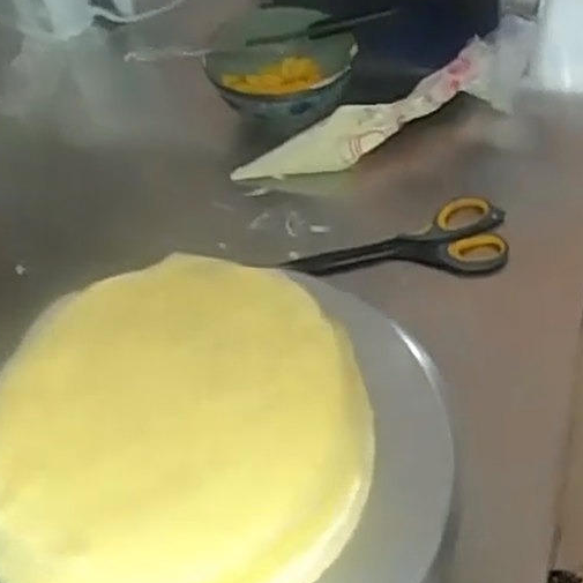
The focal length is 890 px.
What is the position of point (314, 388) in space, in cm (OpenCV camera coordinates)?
(1.3, 4.9, 45.8)

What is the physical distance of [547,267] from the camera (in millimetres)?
1212

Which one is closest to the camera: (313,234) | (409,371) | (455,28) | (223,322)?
(223,322)

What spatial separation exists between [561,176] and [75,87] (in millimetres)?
615

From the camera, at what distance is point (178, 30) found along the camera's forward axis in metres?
1.08

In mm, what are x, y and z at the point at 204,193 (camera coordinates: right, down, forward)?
(-79, -92, 834)

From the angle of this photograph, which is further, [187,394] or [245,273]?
[245,273]

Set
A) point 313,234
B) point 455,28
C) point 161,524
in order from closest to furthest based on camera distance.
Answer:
point 161,524
point 313,234
point 455,28

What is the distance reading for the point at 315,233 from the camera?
785 mm

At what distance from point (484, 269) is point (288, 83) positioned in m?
0.29

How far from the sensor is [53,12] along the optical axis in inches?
38.97

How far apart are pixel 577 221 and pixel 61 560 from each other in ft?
3.06

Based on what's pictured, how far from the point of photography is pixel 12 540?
1.420 feet

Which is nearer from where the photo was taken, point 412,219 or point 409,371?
point 409,371

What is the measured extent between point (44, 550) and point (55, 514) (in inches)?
0.61

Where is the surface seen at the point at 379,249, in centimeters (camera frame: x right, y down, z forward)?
(7.6, -3.6, 76.0)

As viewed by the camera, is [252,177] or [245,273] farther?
[252,177]

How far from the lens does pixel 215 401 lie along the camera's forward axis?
0.45 m

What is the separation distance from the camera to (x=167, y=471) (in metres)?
0.43

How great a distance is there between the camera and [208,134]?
105.3 centimetres

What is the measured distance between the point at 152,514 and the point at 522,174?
825 millimetres

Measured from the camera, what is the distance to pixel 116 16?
1.03 m

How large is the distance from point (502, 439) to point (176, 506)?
0.45m
